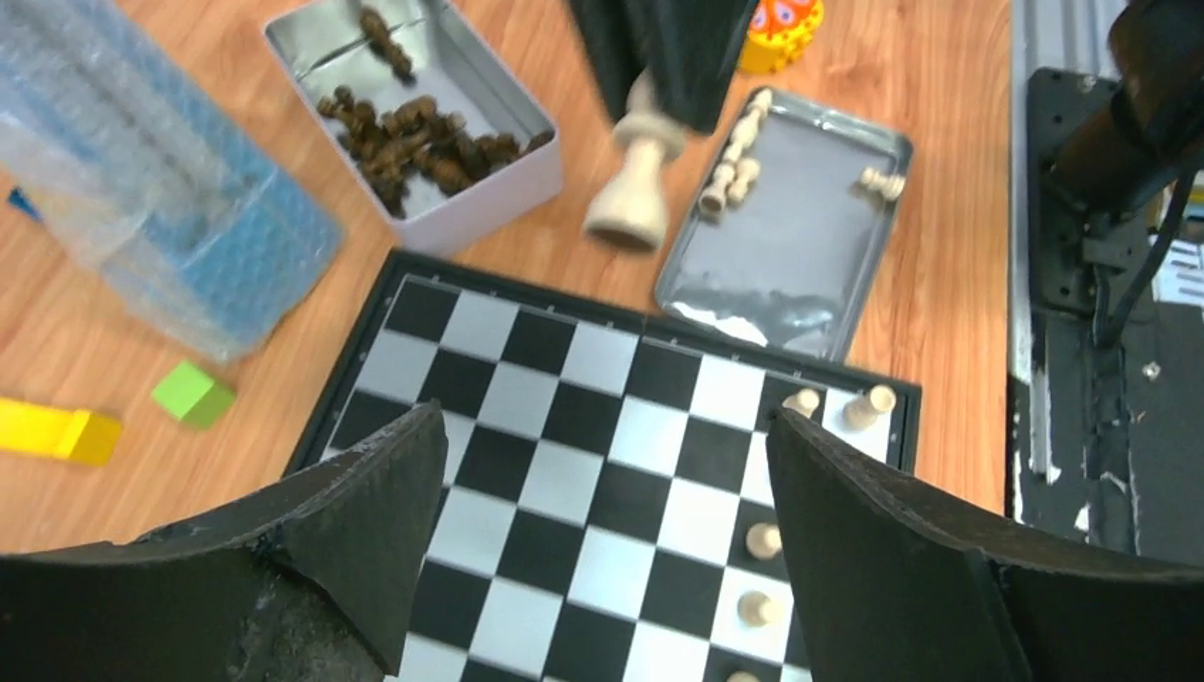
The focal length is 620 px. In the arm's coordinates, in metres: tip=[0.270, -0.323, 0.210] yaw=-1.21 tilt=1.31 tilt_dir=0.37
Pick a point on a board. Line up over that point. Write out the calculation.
Board: pixel (591, 569)
Where the gripper would land: (620, 522)
Error right in the image ≈ -0.014 m
Error up in the image ≈ -0.023 m
Image right, in the arm's axes = (cos(yaw), sin(yaw)) = (cos(-1.21), sin(-1.21)) = (0.353, -0.936)
Image up, in the arm's axes = (-sin(yaw), cos(yaw)) = (0.936, 0.353)
Move = error right × image right + error up × image up = -0.014 × (0.353, -0.936) + (-0.023) × (0.936, 0.353) = (-0.026, 0.005) m
New position = tip + move = (0.270, -0.323) + (-0.026, 0.005) = (0.244, -0.318) m
Distance to move = √((-0.026)² + 0.005²) = 0.026 m
Lined up before moving (within 0.02 m)? 0.026 ≥ 0.02, so no
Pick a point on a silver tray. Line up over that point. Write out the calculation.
Silver tray: pixel (767, 276)
Where the gripper would land: (620, 522)
Error right in the image ≈ 0.092 m
Error up in the image ≈ 0.152 m
Image right, in the arm's axes = (cos(yaw), sin(yaw)) = (cos(-1.21), sin(-1.21)) = (0.353, -0.936)
Image up, in the arm's axes = (-sin(yaw), cos(yaw)) = (0.936, 0.353)
Move = error right × image right + error up × image up = 0.092 × (0.353, -0.936) + 0.152 × (0.936, 0.353) = (0.175, -0.032) m
New position = tip + move = (0.270, -0.323) + (0.175, -0.032) = (0.445, -0.355) m
Distance to move = √(0.175² + (-0.032)²) = 0.178 m
Lined up before moving (within 0.02 m)? 0.178 ≥ 0.02, so no
